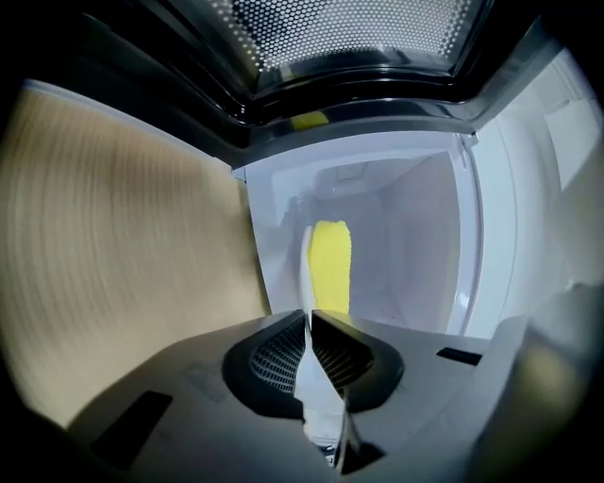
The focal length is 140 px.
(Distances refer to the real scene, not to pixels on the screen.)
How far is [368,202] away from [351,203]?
0.04 metres

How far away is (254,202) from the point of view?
0.438ft

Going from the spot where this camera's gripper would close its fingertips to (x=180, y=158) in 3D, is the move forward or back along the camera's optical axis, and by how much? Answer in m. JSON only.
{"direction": "back", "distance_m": 0.045}

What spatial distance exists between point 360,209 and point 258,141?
0.998 ft

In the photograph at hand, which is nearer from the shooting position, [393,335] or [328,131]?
[393,335]

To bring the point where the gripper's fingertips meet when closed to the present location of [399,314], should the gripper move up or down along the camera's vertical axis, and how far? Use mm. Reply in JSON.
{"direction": "down", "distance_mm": 131}

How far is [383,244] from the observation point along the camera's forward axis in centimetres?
34.8

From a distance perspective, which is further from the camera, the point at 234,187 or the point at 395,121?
the point at 234,187

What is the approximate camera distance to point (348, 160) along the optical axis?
0.11 meters

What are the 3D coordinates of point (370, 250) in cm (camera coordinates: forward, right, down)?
(35.6, 17.5, 2.7)

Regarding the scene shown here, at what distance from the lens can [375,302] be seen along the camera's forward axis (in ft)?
1.12

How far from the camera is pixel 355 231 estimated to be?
0.35m

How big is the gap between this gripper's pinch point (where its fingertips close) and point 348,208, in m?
0.29

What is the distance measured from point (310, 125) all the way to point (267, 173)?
60 millimetres

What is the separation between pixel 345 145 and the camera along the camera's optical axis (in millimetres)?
100

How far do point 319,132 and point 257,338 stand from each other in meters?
0.14

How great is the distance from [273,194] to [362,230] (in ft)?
0.93

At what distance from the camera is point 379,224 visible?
34.2cm

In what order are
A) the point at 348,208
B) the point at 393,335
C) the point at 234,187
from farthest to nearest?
the point at 348,208 → the point at 234,187 → the point at 393,335

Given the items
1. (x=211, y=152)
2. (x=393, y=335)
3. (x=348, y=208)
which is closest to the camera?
(x=393, y=335)

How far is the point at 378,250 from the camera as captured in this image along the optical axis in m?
0.35

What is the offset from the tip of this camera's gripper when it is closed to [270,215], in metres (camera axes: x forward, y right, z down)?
(0.027, -0.041, -0.078)

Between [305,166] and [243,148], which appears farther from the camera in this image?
[305,166]

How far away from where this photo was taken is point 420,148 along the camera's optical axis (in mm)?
88

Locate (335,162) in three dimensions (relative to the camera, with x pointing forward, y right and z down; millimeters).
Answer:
(115, 28, -69)

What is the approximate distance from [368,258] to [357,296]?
0.11 meters

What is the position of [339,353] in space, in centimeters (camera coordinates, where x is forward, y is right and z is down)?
(7.3, 2.2, 7.0)
